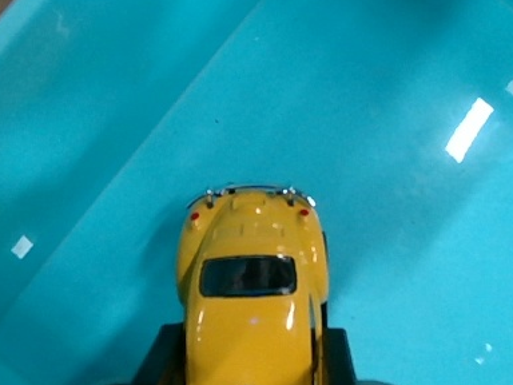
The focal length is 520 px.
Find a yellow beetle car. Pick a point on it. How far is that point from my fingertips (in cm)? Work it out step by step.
Where the fingertips would meet: at (256, 357), depth ~ 16.4 cm
Yellow beetle car: at (253, 260), depth ~ 14.0 cm
Ahead = object depth - fingertip depth = 14.0 - 16.4 = -2.4 cm
Right of the fingertips ~ 0.1 cm
Down from the fingertips ~ -3.5 cm
Distance = sqrt(ahead**2 + right**2 + down**2) = sqrt((-2.4)**2 + 0.1**2 + (-3.5)**2) = 4.2 cm
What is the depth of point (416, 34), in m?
0.193
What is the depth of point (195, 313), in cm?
13.6
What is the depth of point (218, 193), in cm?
15.9
